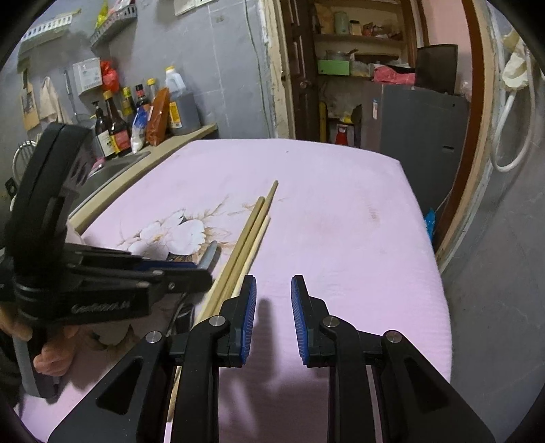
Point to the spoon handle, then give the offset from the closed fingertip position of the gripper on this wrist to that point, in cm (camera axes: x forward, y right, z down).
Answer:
[209,256], offset (5.7, -5.7, -1.0)

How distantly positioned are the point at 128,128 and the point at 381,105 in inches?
40.45

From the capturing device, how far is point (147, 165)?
425mm

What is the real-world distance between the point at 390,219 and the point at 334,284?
10.3 centimetres

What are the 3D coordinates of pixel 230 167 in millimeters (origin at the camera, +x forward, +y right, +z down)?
(319, -62, -95)

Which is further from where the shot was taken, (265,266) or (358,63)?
(358,63)

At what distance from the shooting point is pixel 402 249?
6.35 inches

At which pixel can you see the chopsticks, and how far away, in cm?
[249, 232], 20.2 cm

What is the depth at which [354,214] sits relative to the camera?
20.6 cm

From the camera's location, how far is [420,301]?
0.12m

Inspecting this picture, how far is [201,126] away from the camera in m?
0.66

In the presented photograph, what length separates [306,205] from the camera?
0.23 m

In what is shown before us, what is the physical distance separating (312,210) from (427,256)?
128 mm

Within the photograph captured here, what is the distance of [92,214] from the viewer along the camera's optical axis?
29.8 cm

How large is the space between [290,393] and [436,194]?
47.18 inches

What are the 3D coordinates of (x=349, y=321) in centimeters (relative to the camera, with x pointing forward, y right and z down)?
(12.4, 5.3, 6.3)

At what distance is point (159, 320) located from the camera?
0.14 meters

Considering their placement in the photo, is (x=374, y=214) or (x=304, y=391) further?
(x=374, y=214)

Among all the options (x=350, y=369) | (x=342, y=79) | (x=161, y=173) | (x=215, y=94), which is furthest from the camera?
(x=342, y=79)
